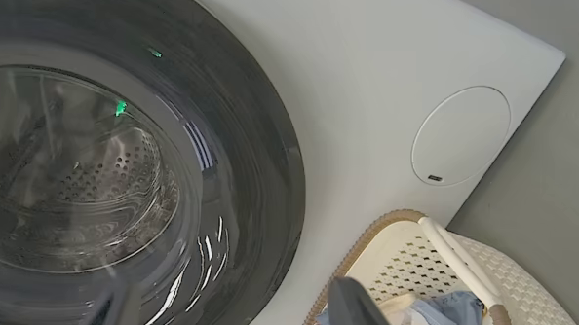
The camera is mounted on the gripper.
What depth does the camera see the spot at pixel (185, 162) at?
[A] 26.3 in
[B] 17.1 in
B
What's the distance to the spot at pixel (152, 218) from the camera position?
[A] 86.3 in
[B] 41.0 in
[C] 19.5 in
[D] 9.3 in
C
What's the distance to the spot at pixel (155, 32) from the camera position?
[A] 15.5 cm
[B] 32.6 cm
B
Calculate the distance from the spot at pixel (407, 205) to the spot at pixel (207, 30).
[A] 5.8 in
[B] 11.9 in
B
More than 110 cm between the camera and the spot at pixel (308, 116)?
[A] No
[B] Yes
A
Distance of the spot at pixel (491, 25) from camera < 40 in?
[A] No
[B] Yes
B
